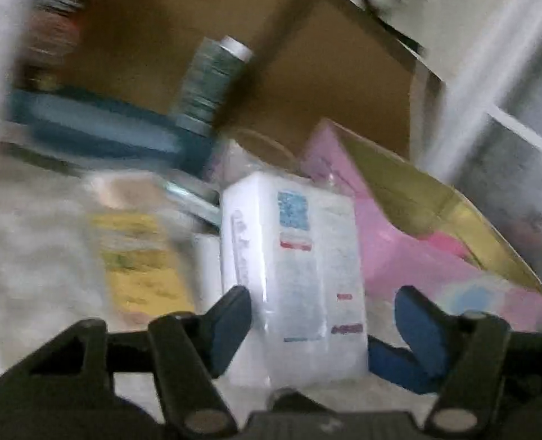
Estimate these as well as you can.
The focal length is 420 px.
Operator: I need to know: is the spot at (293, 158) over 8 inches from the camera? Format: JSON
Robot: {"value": true}
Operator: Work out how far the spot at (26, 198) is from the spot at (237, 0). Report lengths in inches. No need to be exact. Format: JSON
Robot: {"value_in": 16}
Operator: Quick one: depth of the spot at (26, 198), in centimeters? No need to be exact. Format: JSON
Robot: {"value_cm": 25}
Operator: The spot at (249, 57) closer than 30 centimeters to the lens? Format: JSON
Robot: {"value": false}
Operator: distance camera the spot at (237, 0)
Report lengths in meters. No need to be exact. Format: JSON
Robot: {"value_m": 0.51}
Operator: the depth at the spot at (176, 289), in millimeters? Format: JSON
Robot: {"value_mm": 249}
